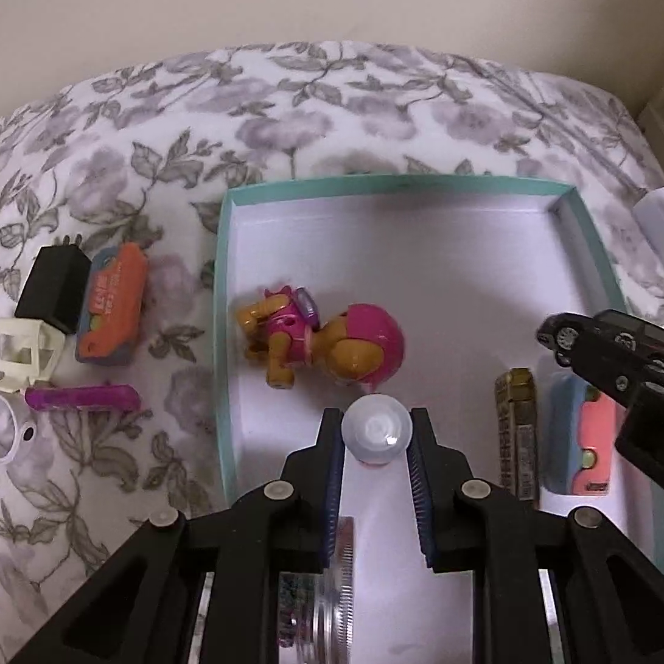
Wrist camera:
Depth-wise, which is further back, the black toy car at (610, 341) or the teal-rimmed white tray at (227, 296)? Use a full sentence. Between the teal-rimmed white tray at (227, 296) and the black toy car at (610, 341), the one that lies farther from the camera is the teal-rimmed white tray.
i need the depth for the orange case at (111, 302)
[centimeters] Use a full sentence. Looking through the camera, the orange case at (111, 302) is about 17.1 cm away.
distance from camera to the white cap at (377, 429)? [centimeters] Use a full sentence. The white cap at (377, 429) appears at a camera distance of 9.9 cm.
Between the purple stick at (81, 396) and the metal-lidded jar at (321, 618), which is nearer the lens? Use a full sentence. Between the purple stick at (81, 396) and the metal-lidded jar at (321, 618), the nearer to the camera turns out to be the metal-lidded jar.
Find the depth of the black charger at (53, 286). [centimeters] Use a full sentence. The range from the camera to the black charger at (53, 286) is 16.3 cm.
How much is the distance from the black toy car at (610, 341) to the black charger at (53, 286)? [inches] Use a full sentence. From the black toy car at (610, 341) to the black charger at (53, 286) it is 11.3 in.
